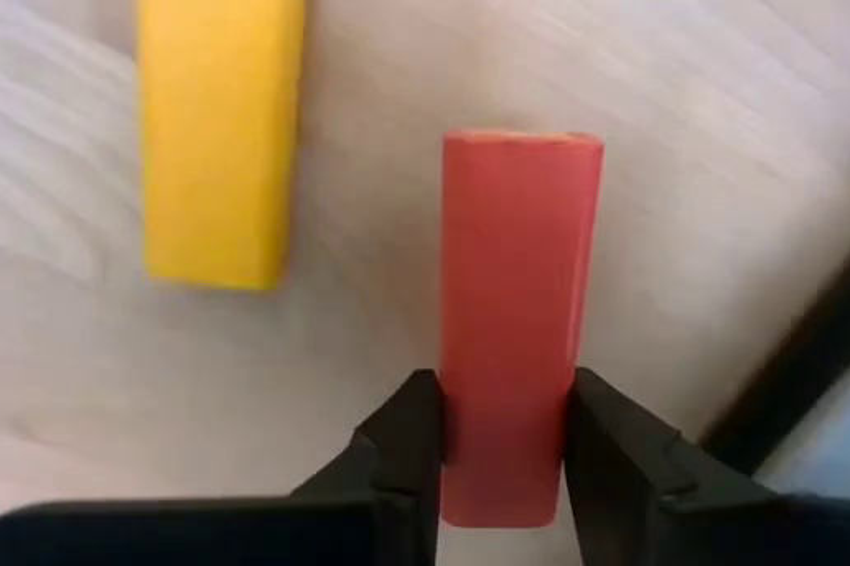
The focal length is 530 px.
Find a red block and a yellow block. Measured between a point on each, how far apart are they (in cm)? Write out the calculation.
Red block: pixel (519, 198), depth ≈ 8.0 cm
Yellow block: pixel (219, 60), depth ≈ 8.5 cm
Difference across the image ≈ 5.3 cm
Depth difference = 8.5 - 8.0 = 0.5 cm
Distance = sqrt(difference across the image^2 + depth difference^2) = sqrt(5.3^2 + 0.5^2) = 5.3 cm
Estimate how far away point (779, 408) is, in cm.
12.7
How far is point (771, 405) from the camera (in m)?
0.129
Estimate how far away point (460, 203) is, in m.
0.081
